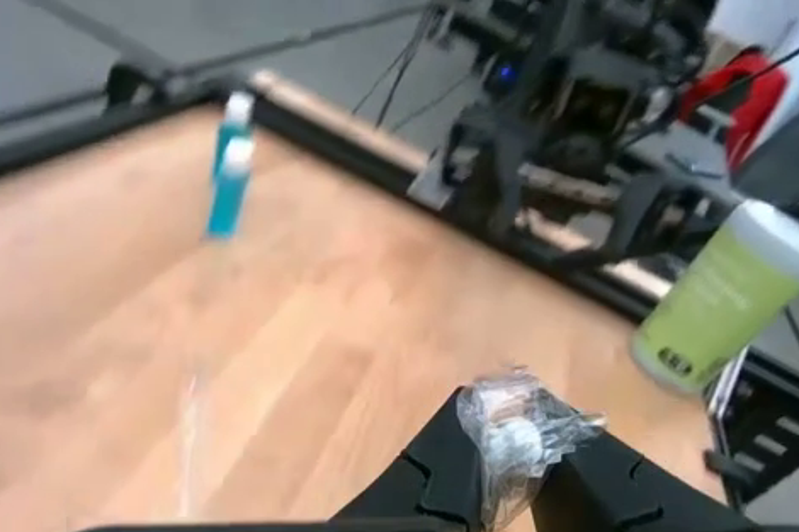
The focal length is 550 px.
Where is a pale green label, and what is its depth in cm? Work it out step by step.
Position in the image: (731, 291)
Opposite edges: (669, 372), (761, 258)
Size in the image = sqrt((761 - 669)**2 + (372 - 258)**2) = 146 px
True size ~ 16.1 cm
Distance from the camera = focal length * true size / size in the image = 550 * 16.1 / 146 = 60.7 cm
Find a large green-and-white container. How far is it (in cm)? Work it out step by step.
Position in the image: (762, 257)
Opposite edges: (647, 372), (797, 221)
Size in the image = sqrt((797 - 647)**2 + (372 - 221)**2) = 213 px
True size ~ 23.0 cm
Distance from the camera = focal length * true size / size in the image = 550 * 23.0 / 213 = 59.4 cm
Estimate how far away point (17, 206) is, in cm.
45.3
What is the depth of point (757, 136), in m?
3.29
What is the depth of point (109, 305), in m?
0.42
